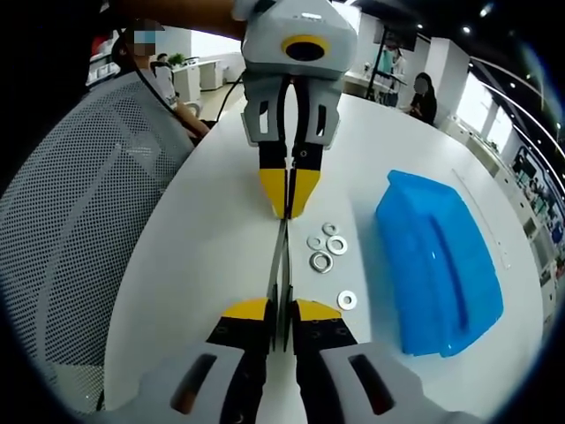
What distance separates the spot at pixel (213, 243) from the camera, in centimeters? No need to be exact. 15
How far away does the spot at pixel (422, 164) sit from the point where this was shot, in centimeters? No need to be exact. 30
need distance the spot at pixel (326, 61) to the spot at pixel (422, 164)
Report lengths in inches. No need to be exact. 13
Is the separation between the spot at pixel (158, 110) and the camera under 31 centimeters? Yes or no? Yes.
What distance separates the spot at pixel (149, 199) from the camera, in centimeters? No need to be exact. 19
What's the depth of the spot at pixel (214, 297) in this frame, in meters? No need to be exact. 0.12
